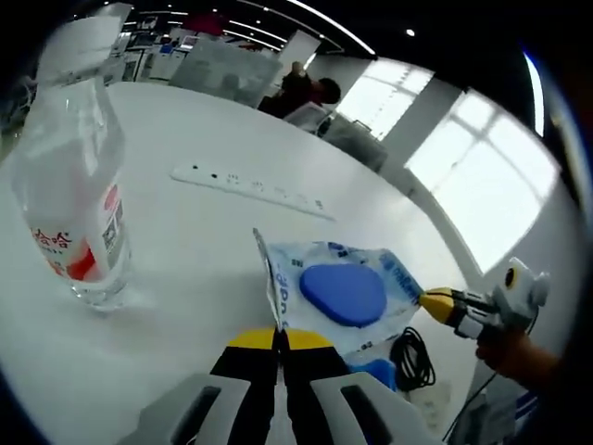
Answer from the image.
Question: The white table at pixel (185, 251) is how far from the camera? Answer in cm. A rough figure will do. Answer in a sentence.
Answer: The distance from the camera to the white table at pixel (185, 251) is 18 cm.

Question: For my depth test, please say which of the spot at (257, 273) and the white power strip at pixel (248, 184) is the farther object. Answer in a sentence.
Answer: Of the spot at (257, 273) and the white power strip at pixel (248, 184), the one with the larger depth is the white power strip at pixel (248, 184).

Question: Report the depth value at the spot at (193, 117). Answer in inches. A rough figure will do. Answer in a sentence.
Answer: The estimated depth of the spot at (193, 117) from the camera is 15 in.

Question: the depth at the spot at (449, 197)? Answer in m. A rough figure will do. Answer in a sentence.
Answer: The distance between the lens and the spot at (449, 197) is 1.77 m.

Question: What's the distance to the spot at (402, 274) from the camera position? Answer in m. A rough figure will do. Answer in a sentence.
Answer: Relative to the camera, the spot at (402, 274) sits at a depth of 0.22 m.

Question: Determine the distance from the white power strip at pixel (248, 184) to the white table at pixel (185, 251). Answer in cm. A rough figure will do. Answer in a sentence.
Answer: Measured in 3D, the distance from the white power strip at pixel (248, 184) to the white table at pixel (185, 251) is 16 cm.

